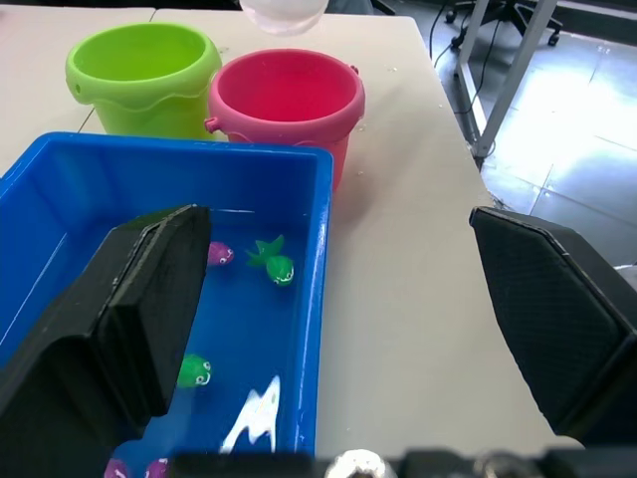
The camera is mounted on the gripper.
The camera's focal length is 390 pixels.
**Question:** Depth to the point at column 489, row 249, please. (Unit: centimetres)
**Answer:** 9.2 cm.

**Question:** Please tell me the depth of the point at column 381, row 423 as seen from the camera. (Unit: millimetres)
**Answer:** 212 mm.

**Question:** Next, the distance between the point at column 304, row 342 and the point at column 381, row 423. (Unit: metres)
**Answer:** 0.078 m.

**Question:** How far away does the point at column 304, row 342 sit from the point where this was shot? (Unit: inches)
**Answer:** 6.9 in.

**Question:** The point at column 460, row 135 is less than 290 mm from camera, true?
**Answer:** No.

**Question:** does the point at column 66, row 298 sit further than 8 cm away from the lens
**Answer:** No.

